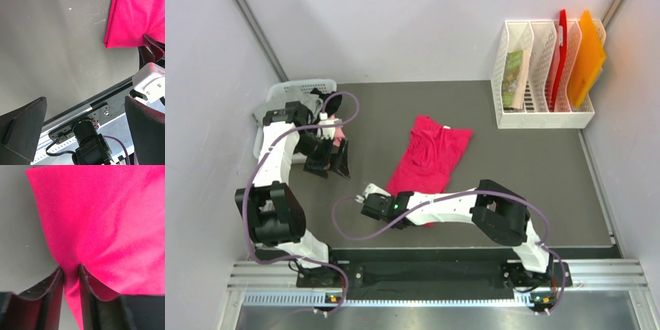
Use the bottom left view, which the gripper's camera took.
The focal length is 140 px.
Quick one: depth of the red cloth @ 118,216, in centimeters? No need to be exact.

Around 14cm

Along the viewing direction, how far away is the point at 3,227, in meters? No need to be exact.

Around 0.11m

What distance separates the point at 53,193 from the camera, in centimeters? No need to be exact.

Around 11cm

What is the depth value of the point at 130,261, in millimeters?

Around 164mm

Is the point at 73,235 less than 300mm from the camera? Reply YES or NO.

YES

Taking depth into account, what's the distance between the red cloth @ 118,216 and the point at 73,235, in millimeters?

Around 51mm

